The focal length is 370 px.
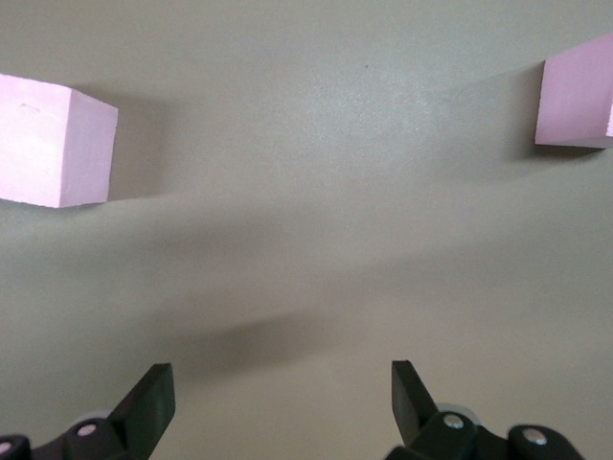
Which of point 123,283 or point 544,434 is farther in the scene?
point 123,283

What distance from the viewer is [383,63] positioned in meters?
0.253

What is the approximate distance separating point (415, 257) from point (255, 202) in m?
0.124

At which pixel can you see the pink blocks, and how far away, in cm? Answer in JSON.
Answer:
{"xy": [54, 143], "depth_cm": 18.9}

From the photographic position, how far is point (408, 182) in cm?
26.6

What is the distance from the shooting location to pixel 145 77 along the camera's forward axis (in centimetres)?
24.2

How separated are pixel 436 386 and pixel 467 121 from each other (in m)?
0.205

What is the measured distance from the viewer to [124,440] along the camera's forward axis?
0.361ft

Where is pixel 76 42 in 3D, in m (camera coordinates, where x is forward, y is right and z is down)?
(0.236, -0.149, -0.121)

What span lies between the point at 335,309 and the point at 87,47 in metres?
0.243

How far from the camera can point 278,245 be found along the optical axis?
0.266 m

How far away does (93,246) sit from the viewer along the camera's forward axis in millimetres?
255

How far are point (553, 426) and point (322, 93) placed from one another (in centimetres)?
32.8

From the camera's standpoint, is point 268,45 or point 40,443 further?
point 40,443

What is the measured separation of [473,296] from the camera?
11.17 inches

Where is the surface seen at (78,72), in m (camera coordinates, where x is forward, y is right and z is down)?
(0.238, -0.150, -0.103)

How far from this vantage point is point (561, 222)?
0.921 feet

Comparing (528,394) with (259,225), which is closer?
(259,225)
